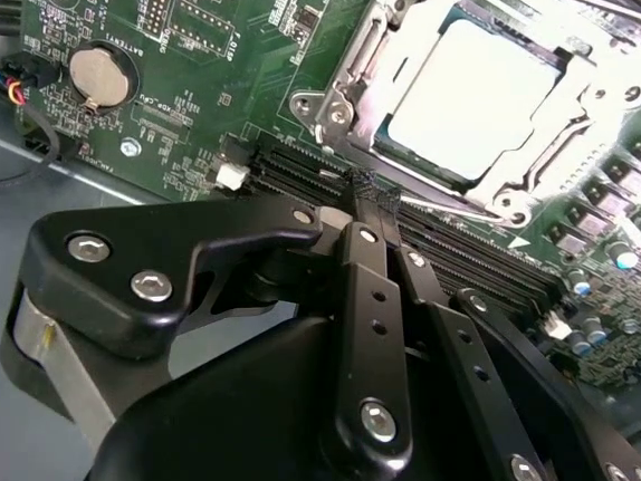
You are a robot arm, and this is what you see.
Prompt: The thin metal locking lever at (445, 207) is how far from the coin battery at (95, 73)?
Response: Looks like 13.4 centimeters.

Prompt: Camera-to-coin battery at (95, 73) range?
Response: The camera is 14.9 centimeters from the coin battery at (95, 73).

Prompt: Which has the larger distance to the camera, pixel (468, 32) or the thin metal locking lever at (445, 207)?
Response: Looks like the thin metal locking lever at (445, 207).

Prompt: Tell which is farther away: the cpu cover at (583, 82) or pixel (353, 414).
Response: the cpu cover at (583, 82)

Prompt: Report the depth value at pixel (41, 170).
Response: The camera is 15.4 centimeters from pixel (41, 170).

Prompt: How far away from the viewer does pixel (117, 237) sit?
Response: It's about 7.9 centimeters away.

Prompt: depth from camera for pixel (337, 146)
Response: Looks like 15.8 centimeters.

